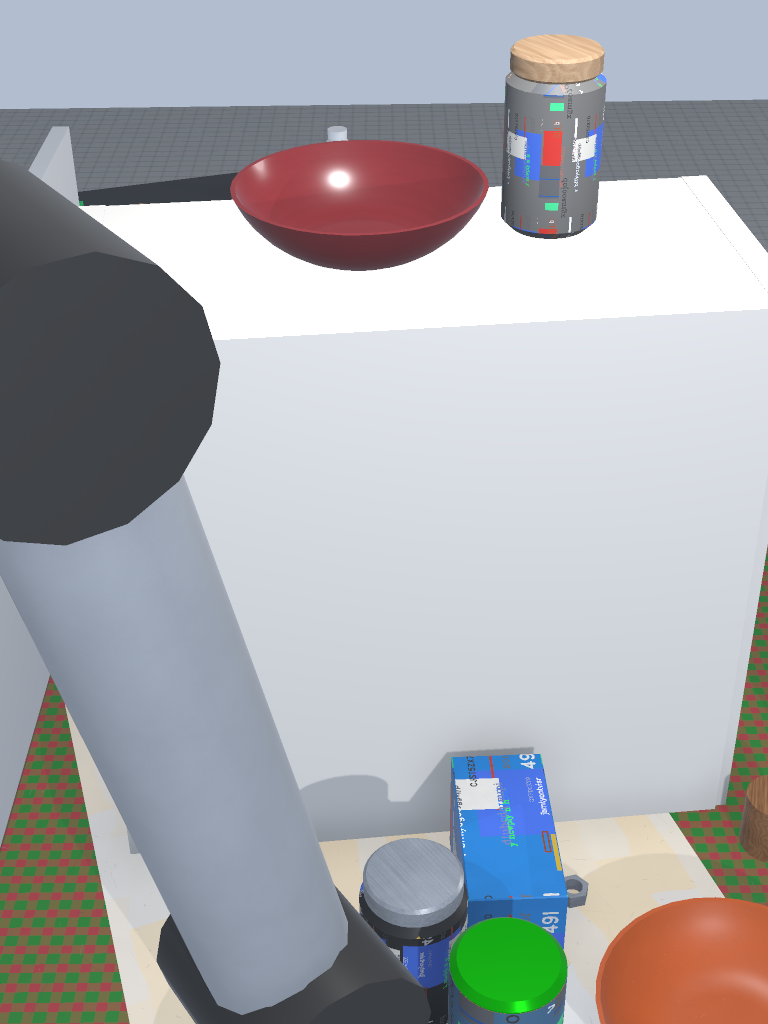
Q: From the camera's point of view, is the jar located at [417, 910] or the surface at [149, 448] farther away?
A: The jar located at [417, 910].
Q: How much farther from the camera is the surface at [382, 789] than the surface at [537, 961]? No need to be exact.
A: 22 centimeters.
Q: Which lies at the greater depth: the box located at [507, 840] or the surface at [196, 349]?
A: The box located at [507, 840].
